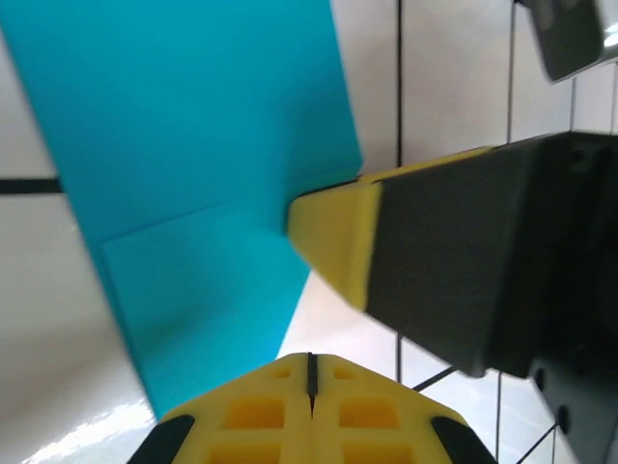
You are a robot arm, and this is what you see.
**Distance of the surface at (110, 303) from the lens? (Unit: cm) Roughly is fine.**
10 centimeters, roughly.

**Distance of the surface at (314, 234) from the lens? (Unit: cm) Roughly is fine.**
11 centimeters, roughly.

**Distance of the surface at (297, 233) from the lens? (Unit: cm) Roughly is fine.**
12 centimeters, roughly.

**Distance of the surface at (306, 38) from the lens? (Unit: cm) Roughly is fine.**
13 centimeters, roughly.

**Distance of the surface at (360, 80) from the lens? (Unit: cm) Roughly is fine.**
14 centimeters, roughly.

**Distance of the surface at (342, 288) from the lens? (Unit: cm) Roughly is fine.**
10 centimeters, roughly.

